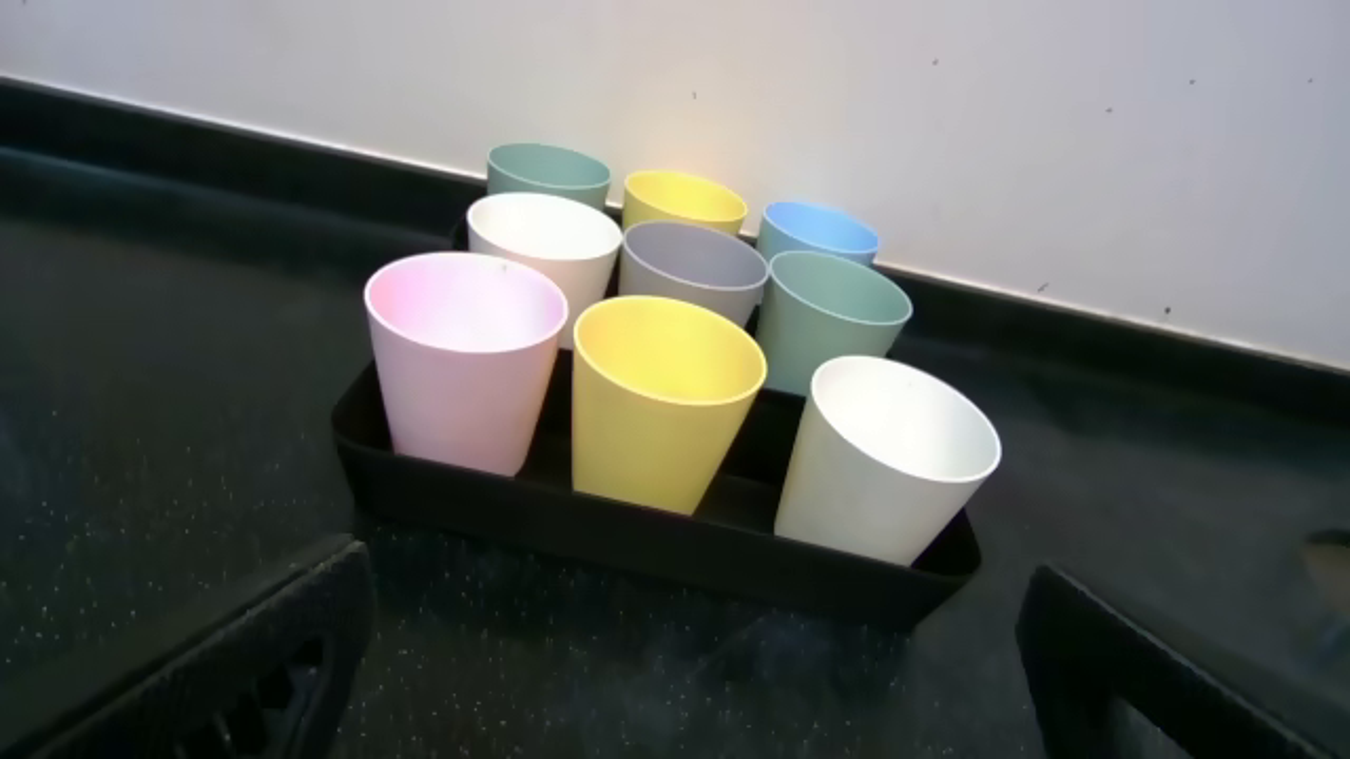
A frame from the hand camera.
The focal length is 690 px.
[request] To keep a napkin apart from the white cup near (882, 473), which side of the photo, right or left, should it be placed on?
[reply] left
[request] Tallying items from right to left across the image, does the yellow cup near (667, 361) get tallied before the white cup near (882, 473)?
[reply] no
